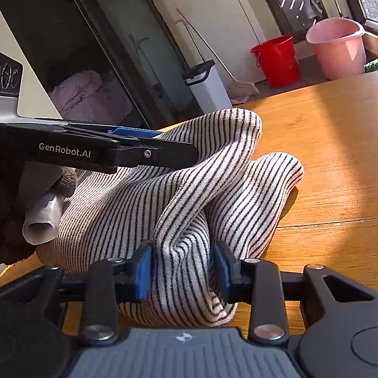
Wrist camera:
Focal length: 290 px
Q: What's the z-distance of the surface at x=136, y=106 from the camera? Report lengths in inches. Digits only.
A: 65.8
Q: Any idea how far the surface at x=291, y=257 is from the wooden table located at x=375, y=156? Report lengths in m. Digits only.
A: 0.117
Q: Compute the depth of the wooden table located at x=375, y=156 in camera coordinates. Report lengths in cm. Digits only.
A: 20.5
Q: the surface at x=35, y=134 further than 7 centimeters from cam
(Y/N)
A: Y
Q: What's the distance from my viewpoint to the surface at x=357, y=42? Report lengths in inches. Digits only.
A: 56.2
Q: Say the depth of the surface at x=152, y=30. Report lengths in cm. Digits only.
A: 211.3
